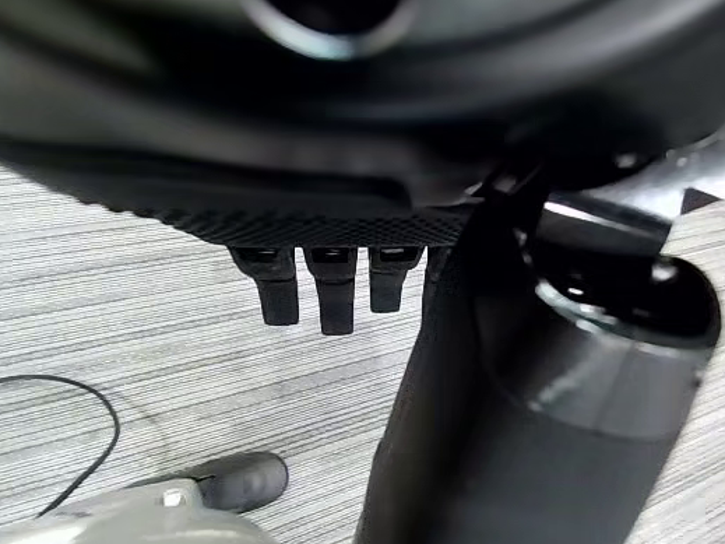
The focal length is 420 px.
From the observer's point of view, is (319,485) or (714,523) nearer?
(319,485)

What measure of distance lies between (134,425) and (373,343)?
318 mm

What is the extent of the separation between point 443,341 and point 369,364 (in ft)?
1.79

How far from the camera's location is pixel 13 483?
1.653 feet

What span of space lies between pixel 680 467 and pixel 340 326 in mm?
748

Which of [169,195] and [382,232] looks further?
[382,232]

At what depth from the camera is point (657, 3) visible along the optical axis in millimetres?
47

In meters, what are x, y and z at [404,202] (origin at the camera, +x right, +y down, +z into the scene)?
(0.007, -0.011, 0.067)

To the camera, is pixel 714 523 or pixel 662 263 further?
pixel 714 523

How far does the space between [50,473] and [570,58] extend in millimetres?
659

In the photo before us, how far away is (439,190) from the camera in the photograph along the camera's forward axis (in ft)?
0.21

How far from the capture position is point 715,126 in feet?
0.19

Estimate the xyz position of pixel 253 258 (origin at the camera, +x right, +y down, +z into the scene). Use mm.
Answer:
(-33, -4, 130)

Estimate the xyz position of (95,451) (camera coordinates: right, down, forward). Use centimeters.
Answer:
(-32.0, 21.6, 52.3)

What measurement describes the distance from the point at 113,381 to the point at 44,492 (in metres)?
0.14

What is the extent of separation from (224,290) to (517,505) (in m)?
0.56

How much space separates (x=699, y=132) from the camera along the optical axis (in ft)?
0.19

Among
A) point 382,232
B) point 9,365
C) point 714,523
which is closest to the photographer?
point 382,232

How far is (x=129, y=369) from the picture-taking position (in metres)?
0.55

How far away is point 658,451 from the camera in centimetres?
5.9

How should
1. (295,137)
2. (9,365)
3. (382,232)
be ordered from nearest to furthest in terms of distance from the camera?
(295,137), (382,232), (9,365)

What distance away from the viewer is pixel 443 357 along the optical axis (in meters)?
0.07

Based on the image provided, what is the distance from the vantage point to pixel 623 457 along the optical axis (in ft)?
0.19
